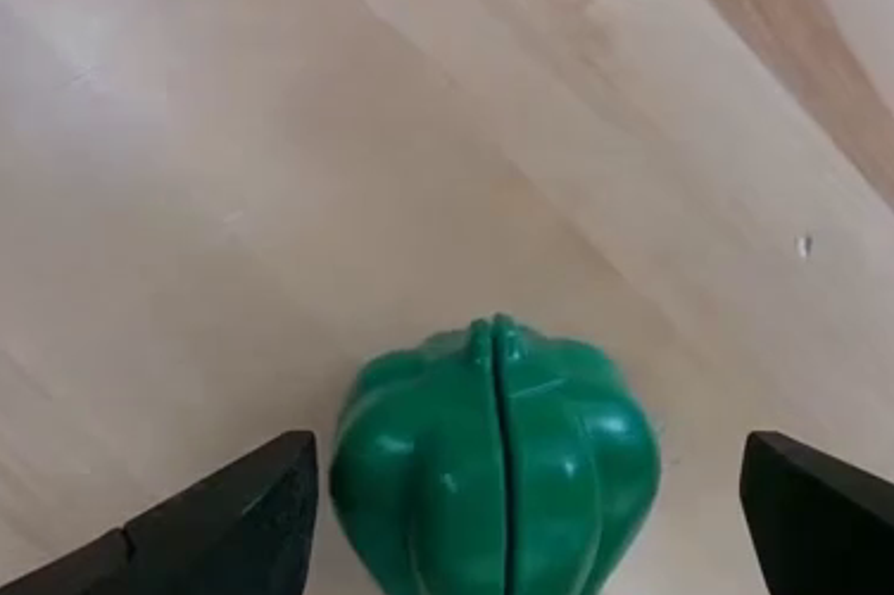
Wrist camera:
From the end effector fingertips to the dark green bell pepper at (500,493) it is 10 mm.
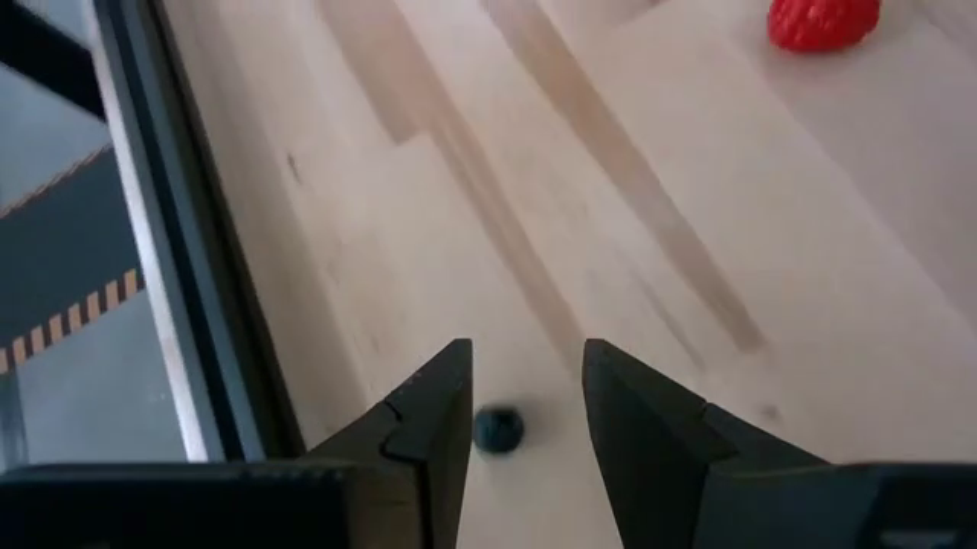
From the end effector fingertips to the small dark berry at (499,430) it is 37 mm.
